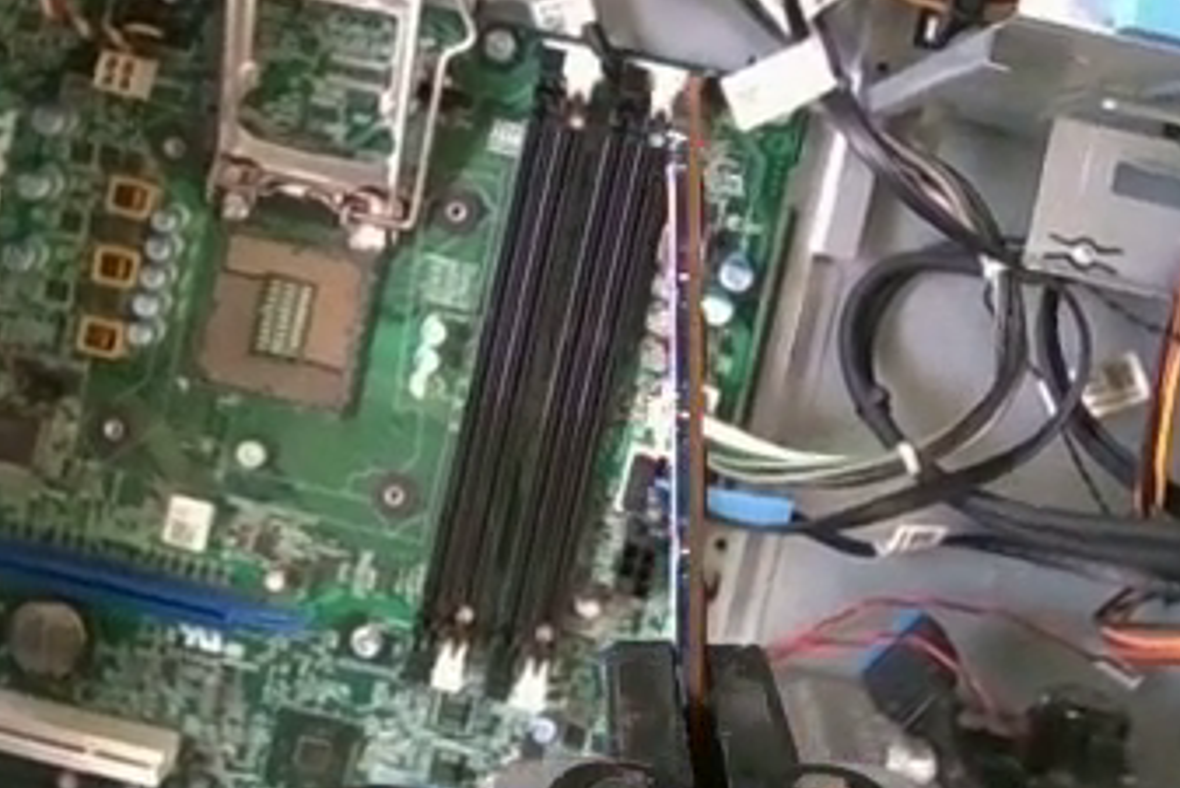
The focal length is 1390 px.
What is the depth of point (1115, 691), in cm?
36.1
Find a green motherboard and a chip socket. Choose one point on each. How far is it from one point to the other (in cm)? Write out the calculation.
Green motherboard: pixel (120, 365), depth ≈ 36.0 cm
Chip socket: pixel (292, 306), depth ≈ 35.7 cm
Offset in the image plane ≈ 4.8 cm
Depth offset = 36.0 − 35.7 = 0.3 cm
Distance = √(offset in the image plane² + depth offset²) = √(4.8² + 0.3²) = 4.8 cm
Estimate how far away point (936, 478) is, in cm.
32.3
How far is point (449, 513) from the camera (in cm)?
35.3
